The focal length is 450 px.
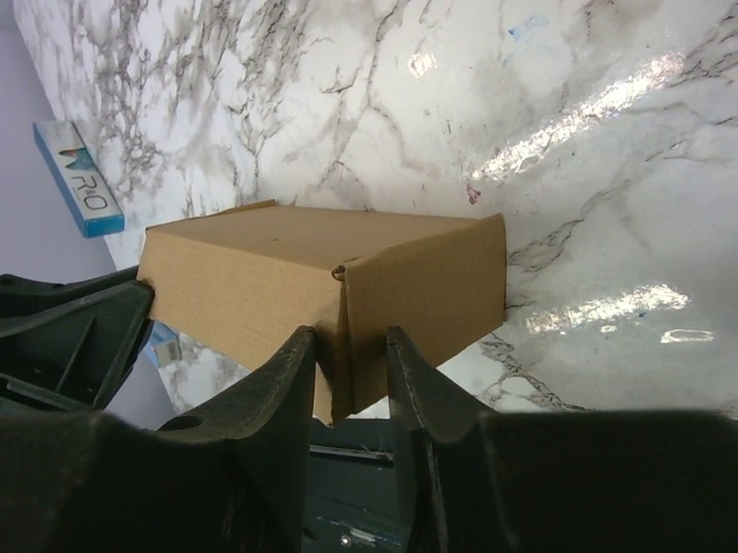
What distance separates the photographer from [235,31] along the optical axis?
0.968 feet

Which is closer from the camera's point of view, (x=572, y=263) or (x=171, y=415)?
(x=572, y=263)

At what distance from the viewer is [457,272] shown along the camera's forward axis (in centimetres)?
17.5

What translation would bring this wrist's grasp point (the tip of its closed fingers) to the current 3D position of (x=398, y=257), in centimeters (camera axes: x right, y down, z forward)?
(1.5, -2.7, 0.2)

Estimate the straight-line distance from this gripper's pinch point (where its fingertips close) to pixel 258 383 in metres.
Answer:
0.055

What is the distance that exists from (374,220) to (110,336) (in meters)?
0.169

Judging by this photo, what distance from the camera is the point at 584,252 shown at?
172 millimetres

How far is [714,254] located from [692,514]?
14.4cm

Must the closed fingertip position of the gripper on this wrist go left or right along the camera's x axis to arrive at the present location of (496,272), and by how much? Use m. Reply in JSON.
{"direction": "right", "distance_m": 0.059}

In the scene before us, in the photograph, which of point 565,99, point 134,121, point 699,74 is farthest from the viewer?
point 134,121

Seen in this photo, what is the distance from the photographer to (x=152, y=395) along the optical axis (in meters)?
0.746

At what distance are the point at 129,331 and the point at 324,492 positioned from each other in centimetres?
24.0

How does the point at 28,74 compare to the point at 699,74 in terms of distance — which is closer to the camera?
the point at 699,74

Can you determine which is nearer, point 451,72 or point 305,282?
point 305,282

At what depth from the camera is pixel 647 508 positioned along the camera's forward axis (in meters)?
0.030

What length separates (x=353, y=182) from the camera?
0.255 m

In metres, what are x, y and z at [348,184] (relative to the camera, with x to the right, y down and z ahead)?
(-0.013, -0.054, 0.259)

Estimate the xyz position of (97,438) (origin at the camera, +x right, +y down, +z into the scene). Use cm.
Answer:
(-2.2, 1.3, 3.6)

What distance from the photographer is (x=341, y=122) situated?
0.812 ft

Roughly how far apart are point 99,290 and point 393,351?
8.26 inches

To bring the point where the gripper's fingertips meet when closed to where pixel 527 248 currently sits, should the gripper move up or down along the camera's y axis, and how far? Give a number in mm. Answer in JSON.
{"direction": "up", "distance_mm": 32}

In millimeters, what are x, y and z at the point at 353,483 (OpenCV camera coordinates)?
(-15, 166, 365)

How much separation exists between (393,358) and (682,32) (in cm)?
12.7

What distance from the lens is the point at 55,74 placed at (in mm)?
652

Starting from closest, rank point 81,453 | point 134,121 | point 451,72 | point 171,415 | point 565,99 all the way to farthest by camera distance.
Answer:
point 81,453, point 565,99, point 451,72, point 134,121, point 171,415

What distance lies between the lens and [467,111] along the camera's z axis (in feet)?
0.624

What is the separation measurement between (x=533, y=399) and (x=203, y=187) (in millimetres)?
324
